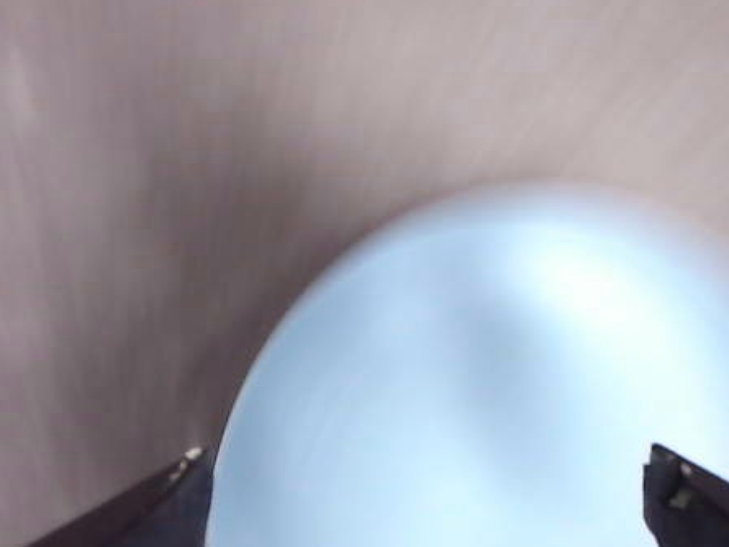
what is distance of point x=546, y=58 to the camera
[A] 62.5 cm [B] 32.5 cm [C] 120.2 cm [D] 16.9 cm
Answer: [B] 32.5 cm
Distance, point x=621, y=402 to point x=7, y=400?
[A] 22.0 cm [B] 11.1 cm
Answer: [A] 22.0 cm
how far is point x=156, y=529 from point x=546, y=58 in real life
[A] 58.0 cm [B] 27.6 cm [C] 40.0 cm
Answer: [B] 27.6 cm
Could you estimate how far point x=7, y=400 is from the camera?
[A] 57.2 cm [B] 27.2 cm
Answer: [B] 27.2 cm
